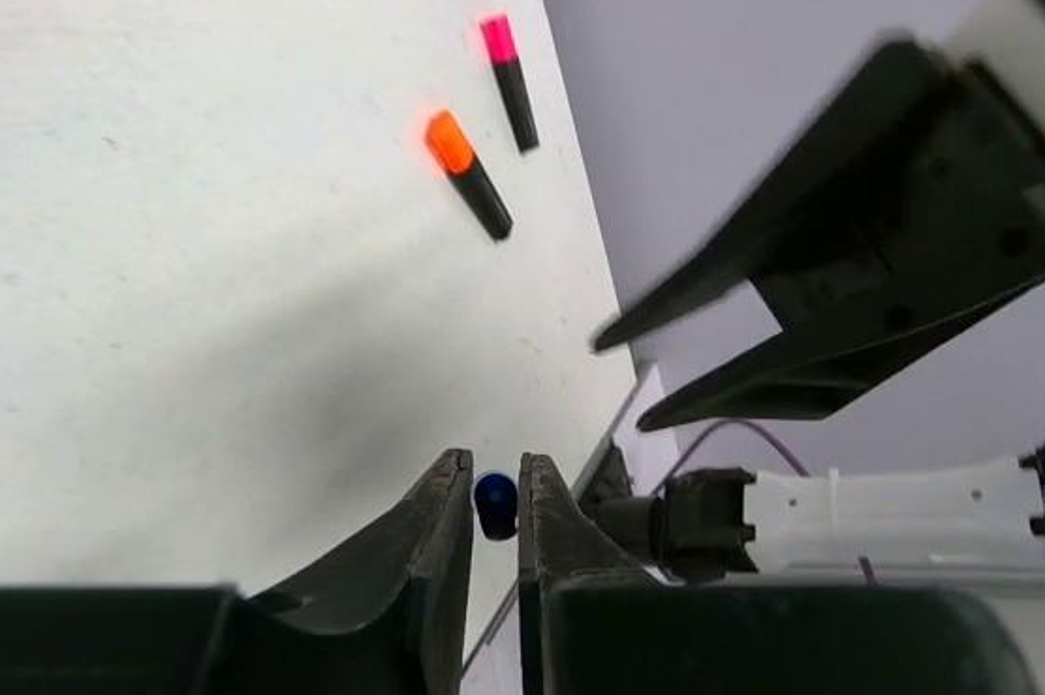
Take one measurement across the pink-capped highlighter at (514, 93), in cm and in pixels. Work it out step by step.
Real size ≈ 10.1 cm
Edges: (493, 18), (529, 146)
Size in pixels = √((529 - 493)² + (146 - 18)²) = 133 px
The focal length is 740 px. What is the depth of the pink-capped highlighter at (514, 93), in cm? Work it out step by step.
Distance from the camera = focal length × real size / size in pixels = 740 × 10.1 / 133 = 56.2 cm
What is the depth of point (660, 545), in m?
0.601
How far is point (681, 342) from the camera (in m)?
0.868
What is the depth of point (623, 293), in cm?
85.6
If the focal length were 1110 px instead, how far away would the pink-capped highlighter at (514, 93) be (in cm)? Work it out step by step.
Distance from the camera = focal length × real size / size in pixels = 1110 × 10.1 / 133 = 84.3 cm
